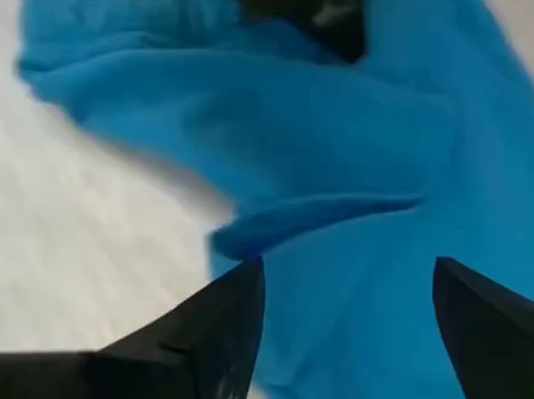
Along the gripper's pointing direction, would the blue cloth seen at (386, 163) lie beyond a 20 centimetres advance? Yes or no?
no
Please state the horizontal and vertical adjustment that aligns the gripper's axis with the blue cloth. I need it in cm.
right by 2.8 centimetres, up by 0.7 centimetres
